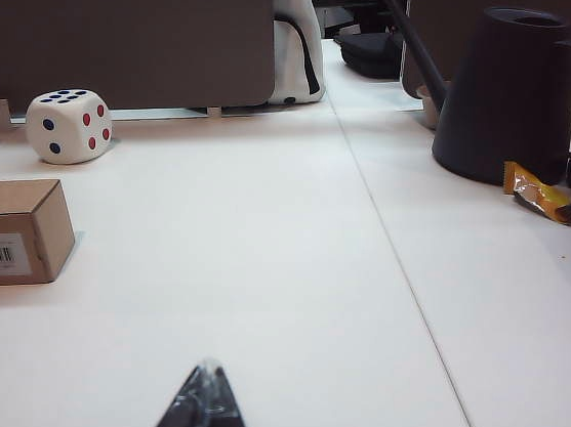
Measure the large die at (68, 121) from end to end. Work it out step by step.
Physical size ≈ 10.4 cm
Endpoints: (68, 89), (68, 163)
Size in the image = 163 - 89 = 74 px
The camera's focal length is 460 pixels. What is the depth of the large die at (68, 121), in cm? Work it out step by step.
Distance = focal length × physical size / size in the image = 460 × 10.4 / 74 = 64.6 cm
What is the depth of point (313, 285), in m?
0.38
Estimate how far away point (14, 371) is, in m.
0.31
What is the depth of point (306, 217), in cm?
47.4
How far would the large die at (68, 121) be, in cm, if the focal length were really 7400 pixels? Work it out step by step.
Distance = focal length × physical size / size in the image = 7400 × 10.4 / 74 = 1040.0 cm
